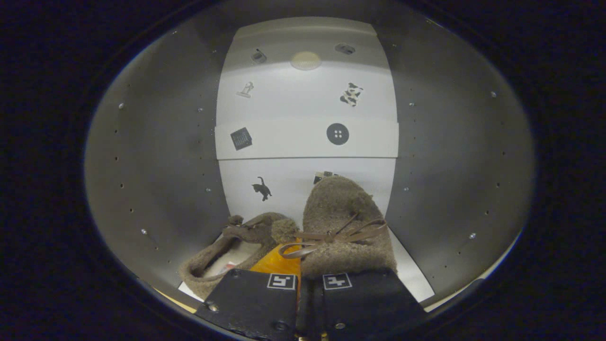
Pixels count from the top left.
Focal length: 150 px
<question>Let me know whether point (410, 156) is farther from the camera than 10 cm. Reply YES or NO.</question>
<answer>YES</answer>
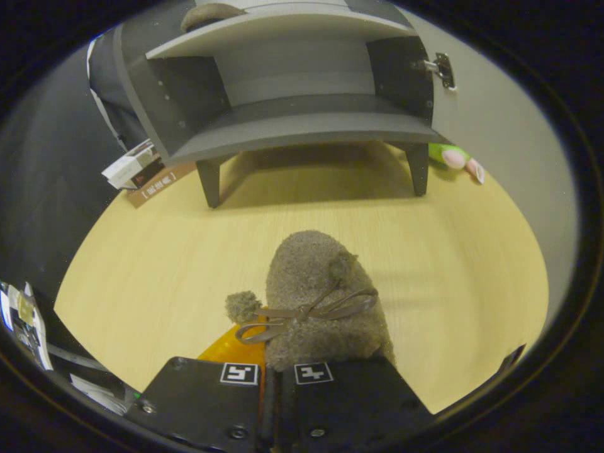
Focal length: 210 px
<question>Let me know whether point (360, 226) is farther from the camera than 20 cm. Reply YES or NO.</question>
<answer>YES</answer>
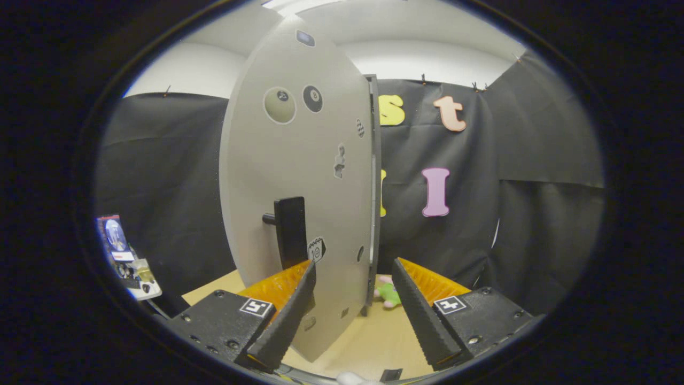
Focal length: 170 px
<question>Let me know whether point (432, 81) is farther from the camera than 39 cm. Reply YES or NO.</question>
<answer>YES</answer>
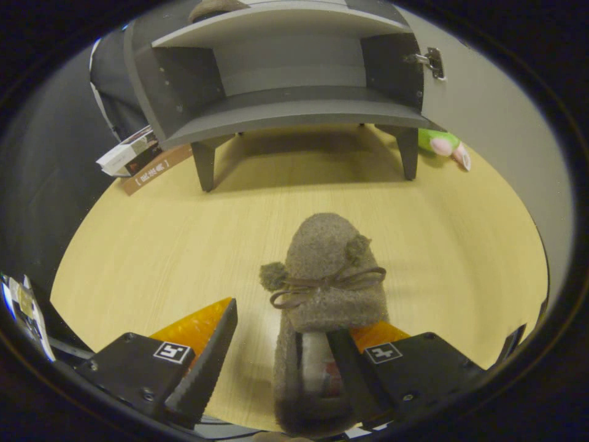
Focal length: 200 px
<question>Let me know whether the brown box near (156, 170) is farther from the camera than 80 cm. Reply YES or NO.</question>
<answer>NO</answer>
